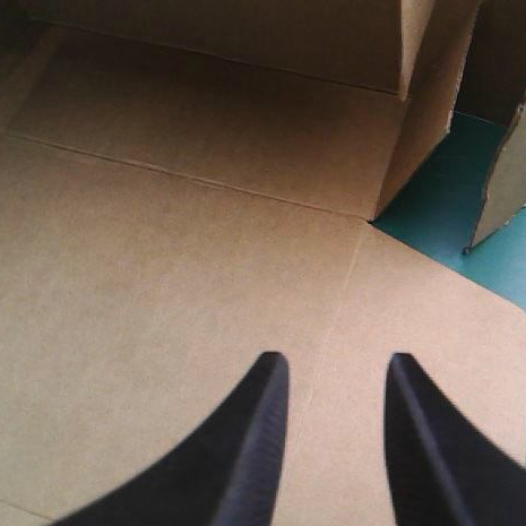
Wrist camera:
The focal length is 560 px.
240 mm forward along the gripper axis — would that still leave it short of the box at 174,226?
No
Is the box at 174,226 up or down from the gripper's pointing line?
Down
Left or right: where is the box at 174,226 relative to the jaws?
Left
